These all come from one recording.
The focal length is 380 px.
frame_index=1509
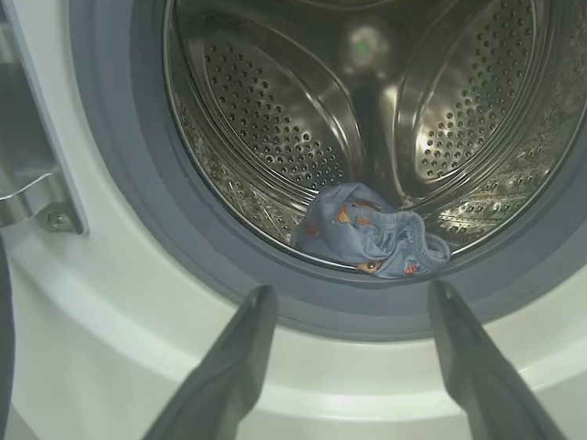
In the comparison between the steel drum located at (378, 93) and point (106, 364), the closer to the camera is point (106, 364).
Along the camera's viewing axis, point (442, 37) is 0.50 meters out.
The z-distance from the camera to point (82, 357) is 0.31 meters.
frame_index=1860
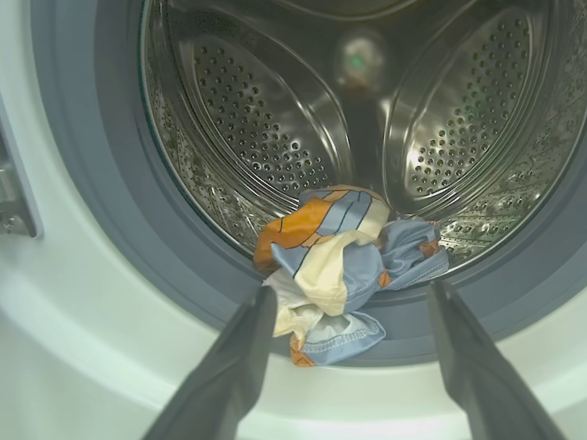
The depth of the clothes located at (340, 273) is 0.26 meters.
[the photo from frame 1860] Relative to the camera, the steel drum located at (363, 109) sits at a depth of 0.54 meters.
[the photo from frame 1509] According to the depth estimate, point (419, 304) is 0.28 meters from the camera.
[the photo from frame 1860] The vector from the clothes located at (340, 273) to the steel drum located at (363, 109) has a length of 0.35 meters.
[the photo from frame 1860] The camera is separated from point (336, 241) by 0.27 meters.
